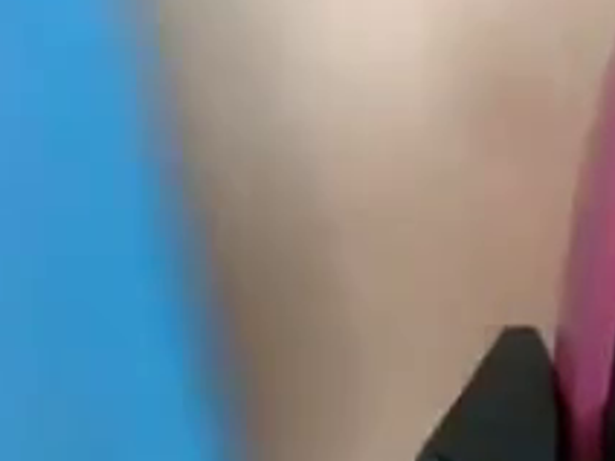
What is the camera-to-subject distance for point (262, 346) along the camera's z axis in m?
0.180

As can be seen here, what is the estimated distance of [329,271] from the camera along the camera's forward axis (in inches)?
7.04

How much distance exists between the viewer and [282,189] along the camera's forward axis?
17.9 centimetres

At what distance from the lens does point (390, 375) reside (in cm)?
17.9

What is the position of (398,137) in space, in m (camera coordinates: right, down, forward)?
(0.018, -0.018, 0.180)

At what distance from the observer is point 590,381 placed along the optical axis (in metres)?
0.085

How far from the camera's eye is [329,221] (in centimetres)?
17.9

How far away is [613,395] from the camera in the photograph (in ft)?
0.274

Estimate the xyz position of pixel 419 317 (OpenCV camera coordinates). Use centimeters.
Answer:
(2.2, 1.7, 18.0)

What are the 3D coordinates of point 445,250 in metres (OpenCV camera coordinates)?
(0.027, 0.004, 0.180)

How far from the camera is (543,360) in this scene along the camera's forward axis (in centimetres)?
9.4

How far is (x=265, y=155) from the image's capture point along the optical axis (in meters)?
0.179
